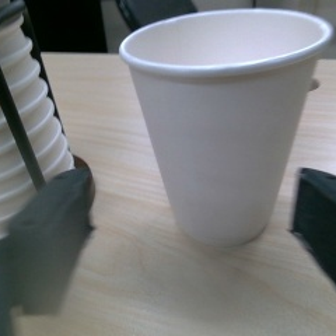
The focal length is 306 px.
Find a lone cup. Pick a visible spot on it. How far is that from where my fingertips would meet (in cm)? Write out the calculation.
Where the fingertips would meet: at (188, 185), depth ≈ 11.2 cm
Lone cup: at (226, 119), depth ≈ 11.7 cm
Ahead = object depth - fingertip depth = 11.7 - 11.2 = 0.5 cm
Right of the fingertips ≈ 1.5 cm
Down from the fingertips ≈ -2.5 cm
Total distance = √(ahead² + right² + down²) = √(0.5² + 1.5² + (-2.5)²) = 3.0 cm
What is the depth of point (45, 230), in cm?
6.8
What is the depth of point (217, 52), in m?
0.172
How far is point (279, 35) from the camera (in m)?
0.152
